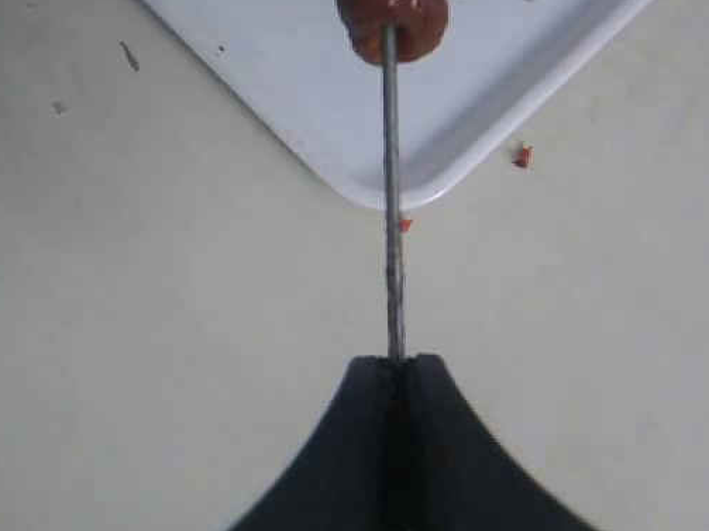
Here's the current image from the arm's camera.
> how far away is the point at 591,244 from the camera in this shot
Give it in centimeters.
24.1 centimeters.
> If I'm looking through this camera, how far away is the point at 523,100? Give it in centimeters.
24.4 centimeters.
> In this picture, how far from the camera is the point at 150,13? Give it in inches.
10.5 inches.
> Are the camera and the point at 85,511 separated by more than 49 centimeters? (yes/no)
No.
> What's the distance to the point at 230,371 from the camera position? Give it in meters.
0.240 meters.
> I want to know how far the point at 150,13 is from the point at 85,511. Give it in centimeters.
17.8 centimeters.
